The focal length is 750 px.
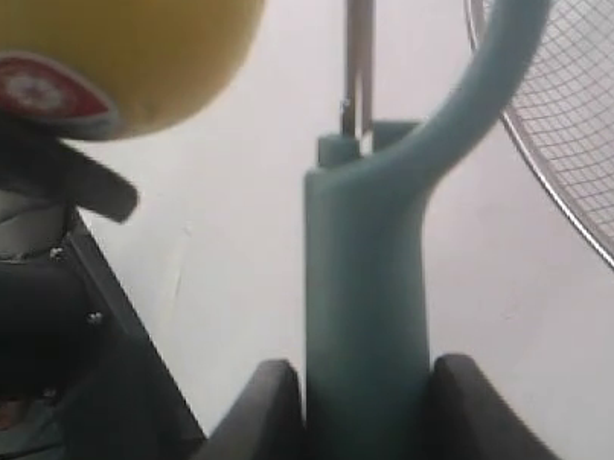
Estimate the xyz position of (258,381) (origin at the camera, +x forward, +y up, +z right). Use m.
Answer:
(0.112, -0.023, -0.007)

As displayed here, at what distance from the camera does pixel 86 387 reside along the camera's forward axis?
1.716ft

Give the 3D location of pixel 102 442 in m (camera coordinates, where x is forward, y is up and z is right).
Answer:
(0.509, -0.141, -0.135)

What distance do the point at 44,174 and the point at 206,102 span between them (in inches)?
1.05

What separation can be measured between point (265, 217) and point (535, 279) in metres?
0.174

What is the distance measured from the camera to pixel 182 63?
0.107 metres

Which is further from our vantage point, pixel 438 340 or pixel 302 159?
pixel 302 159

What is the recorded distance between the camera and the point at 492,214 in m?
0.350

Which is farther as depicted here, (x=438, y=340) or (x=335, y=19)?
(x=335, y=19)

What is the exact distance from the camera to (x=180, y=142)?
51.1cm

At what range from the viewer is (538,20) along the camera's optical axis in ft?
0.325

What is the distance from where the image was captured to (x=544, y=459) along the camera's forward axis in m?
0.081

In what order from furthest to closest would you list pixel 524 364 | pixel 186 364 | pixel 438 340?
pixel 186 364 > pixel 438 340 > pixel 524 364

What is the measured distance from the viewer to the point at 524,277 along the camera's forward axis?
33.5 cm

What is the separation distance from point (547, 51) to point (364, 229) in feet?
0.886

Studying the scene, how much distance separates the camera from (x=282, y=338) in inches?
16.73

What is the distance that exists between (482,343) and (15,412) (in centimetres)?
37.1

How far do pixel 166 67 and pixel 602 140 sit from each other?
25.8 centimetres

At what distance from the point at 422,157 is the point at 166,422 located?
1.342ft

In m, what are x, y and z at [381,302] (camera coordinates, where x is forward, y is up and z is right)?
(0.105, -0.010, 0.010)

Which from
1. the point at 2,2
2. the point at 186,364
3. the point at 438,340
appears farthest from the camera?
the point at 186,364

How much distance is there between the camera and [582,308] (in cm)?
31.6

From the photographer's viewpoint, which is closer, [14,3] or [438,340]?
[14,3]
